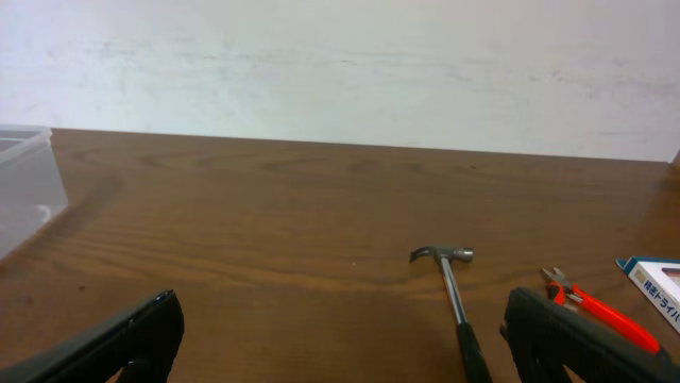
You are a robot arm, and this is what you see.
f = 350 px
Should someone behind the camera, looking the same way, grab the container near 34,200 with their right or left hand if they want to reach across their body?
Right.
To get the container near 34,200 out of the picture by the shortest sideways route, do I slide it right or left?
Left.
